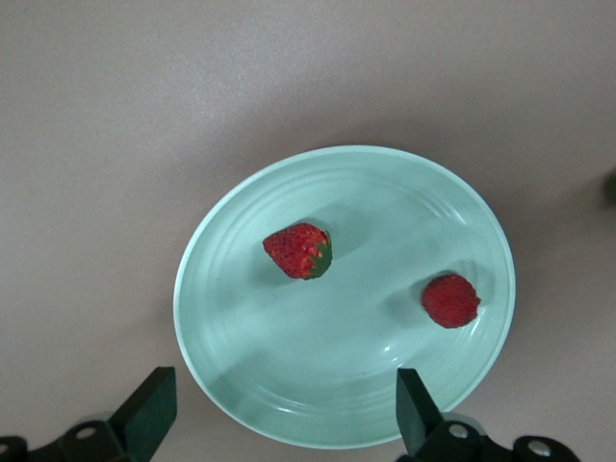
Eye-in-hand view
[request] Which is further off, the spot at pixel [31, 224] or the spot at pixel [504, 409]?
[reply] the spot at pixel [504, 409]
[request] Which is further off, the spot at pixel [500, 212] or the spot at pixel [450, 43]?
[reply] the spot at pixel [500, 212]
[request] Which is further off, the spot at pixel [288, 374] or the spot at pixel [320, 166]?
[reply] the spot at pixel [288, 374]
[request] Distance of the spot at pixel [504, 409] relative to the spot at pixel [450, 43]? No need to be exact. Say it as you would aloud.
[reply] twenty-six centimetres
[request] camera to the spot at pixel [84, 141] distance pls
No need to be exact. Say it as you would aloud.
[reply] twenty centimetres
